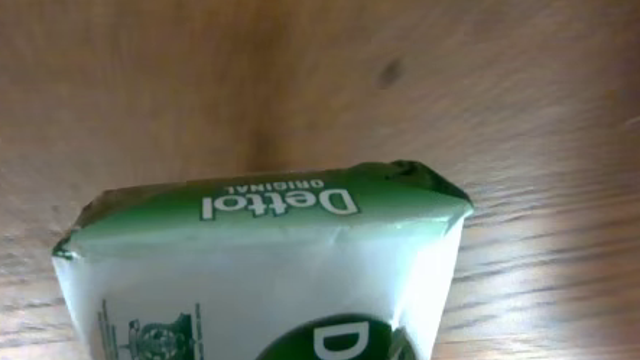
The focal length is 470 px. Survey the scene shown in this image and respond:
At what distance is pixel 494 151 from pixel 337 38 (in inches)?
1.78

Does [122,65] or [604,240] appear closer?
[122,65]

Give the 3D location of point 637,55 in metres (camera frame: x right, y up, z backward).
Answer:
(0.069, 0.027, -0.109)

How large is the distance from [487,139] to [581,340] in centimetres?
7.0

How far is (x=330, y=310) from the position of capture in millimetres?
58

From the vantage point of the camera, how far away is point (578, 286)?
0.129m

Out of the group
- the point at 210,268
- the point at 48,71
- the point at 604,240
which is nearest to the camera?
the point at 210,268

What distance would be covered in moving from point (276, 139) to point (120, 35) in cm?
3.9

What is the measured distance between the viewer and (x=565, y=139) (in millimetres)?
114

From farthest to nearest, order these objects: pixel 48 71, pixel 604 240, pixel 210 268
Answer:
1. pixel 604 240
2. pixel 48 71
3. pixel 210 268

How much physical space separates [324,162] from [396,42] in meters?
0.030

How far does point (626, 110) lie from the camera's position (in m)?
0.113

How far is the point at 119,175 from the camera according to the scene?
10.4 cm

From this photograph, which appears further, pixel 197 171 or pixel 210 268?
pixel 197 171

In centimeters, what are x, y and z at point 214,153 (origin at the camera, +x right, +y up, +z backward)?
(-2.4, 0.6, -10.5)

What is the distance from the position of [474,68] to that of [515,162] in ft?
0.082

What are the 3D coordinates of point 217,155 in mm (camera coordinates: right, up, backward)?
(-23, 5, -105)

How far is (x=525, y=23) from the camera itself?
0.104 meters

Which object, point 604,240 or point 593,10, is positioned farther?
point 604,240

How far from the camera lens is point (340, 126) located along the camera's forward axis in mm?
107

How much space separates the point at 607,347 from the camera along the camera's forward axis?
0.452ft

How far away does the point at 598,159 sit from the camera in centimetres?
11.7

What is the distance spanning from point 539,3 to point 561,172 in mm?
39
